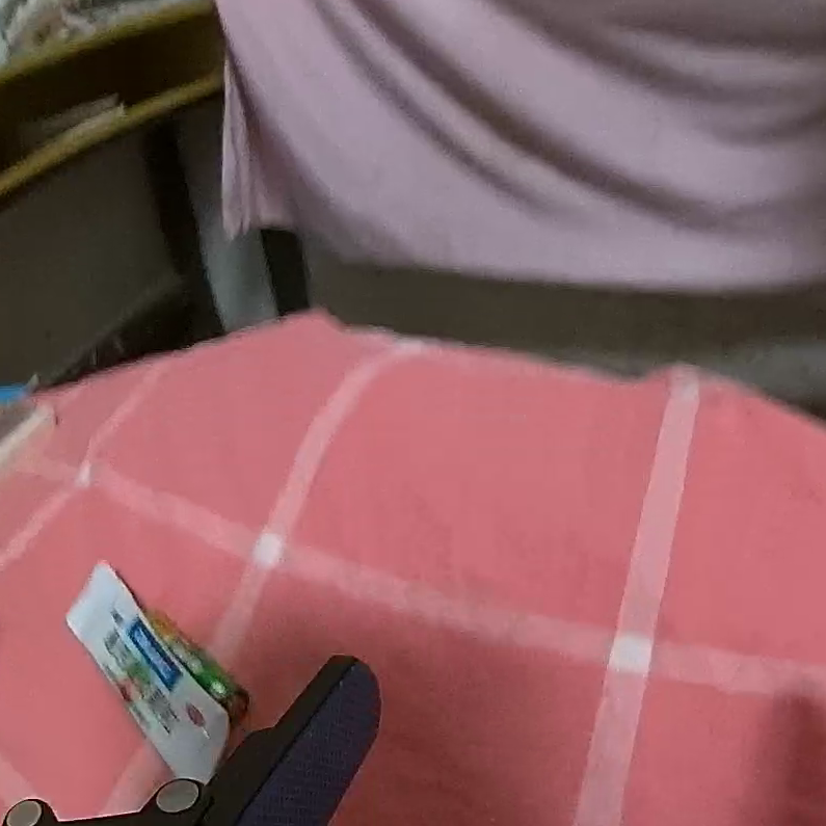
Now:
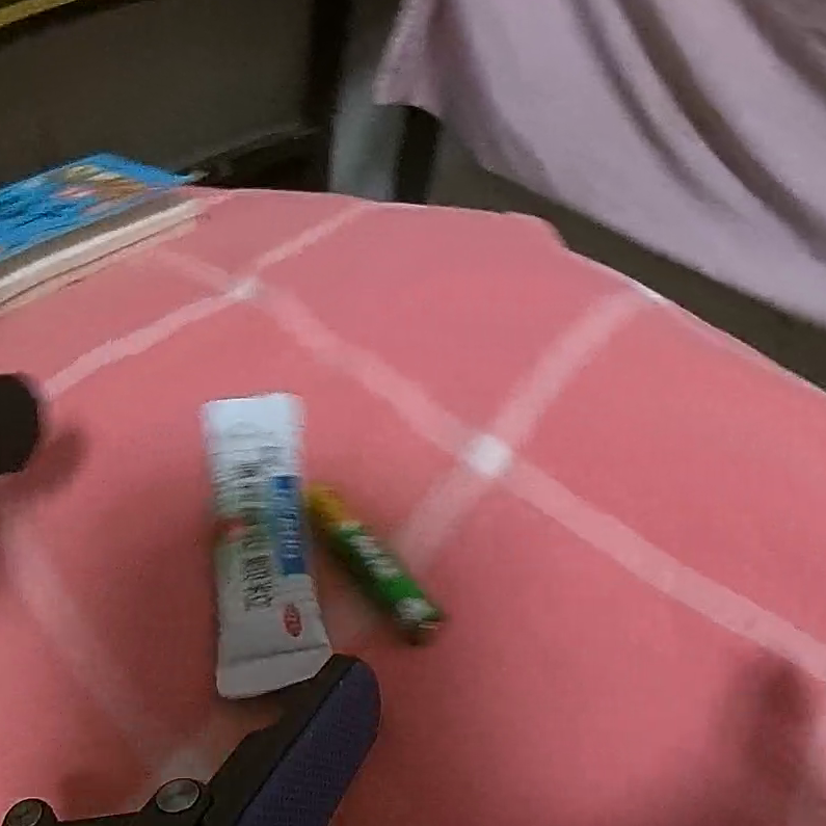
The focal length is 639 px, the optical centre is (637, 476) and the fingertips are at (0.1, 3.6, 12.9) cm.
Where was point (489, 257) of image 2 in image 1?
[262, 369]
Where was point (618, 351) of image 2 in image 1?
[367, 414]
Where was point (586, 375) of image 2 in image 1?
[339, 447]
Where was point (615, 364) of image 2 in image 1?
[365, 426]
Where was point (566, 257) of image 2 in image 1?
[337, 339]
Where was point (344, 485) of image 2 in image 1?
[169, 613]
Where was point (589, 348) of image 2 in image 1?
[340, 421]
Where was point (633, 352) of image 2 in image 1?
[380, 410]
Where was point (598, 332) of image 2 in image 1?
[348, 403]
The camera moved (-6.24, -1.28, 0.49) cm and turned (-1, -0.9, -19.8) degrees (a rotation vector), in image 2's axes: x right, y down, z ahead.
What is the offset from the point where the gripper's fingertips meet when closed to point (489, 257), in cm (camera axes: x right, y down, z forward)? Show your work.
Match in image 1: (262, 369)
Lens distortion: too large to triangulate
Depth by eye ≈ 19.3 cm
Right of the camera ≈ -4.8 cm
Down from the camera ≈ -7.0 cm
From the fingertips = (right, down, depth) − fingertips = (-4.8, -7.0, 19.3) − (0.1, 3.6, 12.9) = (-4.9, -10.6, 6.4) cm
Between the fingers? no
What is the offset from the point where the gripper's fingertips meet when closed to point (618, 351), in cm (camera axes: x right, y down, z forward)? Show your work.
Match in image 1: (367, 414)
Lens distortion: too large to triangulate
Depth by eye ≈ 17.7 cm
Right of the camera = (x − centre x) × depth / focal length = (618 − 637) × 17.7 / 639 = -0.5 cm
Down from the camera = (y − centre y) × depth / focal length = (351 − 476) × 17.7 / 639 = -3.5 cm
From the fingertips = (right, down, depth) − fingertips = (-0.5, -3.5, 17.7) − (0.1, 3.6, 12.9) = (-0.6, -7.1, 4.8) cm
Between the fingers? no
